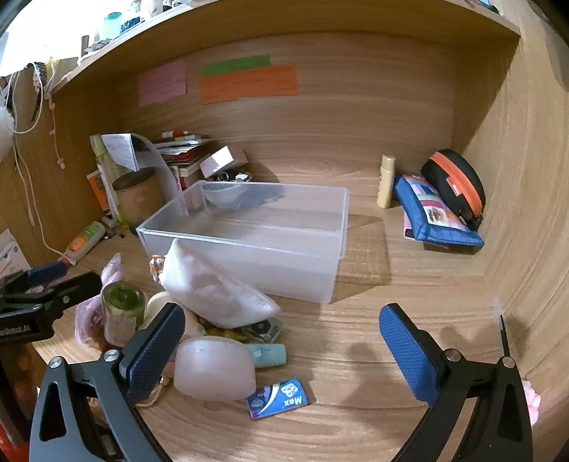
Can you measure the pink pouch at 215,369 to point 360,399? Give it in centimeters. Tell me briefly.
From the pink pouch at 215,369 to point 360,399 it is 12.3 centimeters.
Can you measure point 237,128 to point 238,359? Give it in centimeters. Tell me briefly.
From point 237,128 to point 238,359 it is 43.2 centimeters.
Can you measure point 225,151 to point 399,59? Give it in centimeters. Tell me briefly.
From point 225,151 to point 399,59 it is 37.9 centimeters.
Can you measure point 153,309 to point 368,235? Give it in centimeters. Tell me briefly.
From point 153,309 to point 368,235 it is 31.5 centimeters.
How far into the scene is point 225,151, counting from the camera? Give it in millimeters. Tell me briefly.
The estimated depth of point 225,151 from the camera is 404 millimeters.
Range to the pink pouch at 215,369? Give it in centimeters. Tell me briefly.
The pink pouch at 215,369 lies at roughly 13.3 centimeters from the camera.
